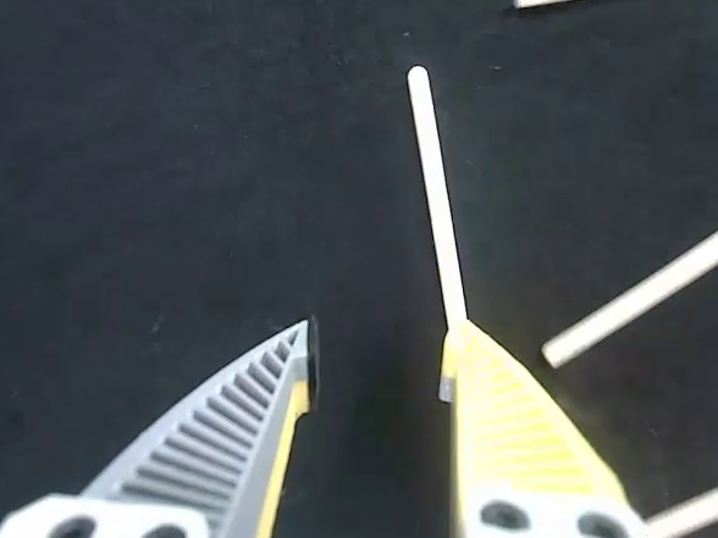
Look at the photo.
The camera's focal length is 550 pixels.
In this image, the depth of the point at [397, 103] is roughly 17 cm.
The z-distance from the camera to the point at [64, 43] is 17 cm.
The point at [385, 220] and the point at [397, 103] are 4 cm apart.
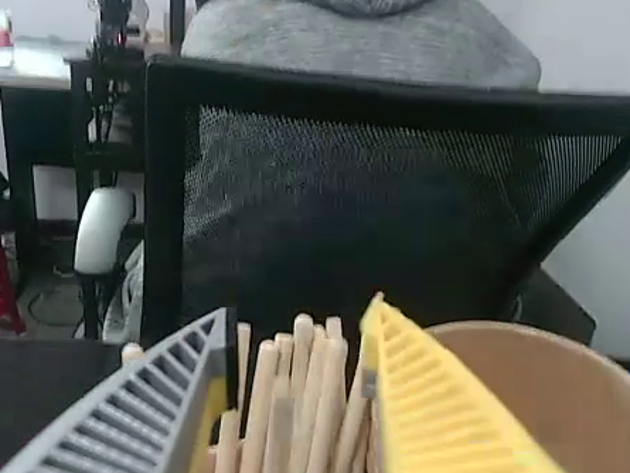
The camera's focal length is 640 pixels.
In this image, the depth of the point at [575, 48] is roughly 135 cm.
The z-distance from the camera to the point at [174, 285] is 61 cm.
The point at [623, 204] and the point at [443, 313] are 67 cm apart.
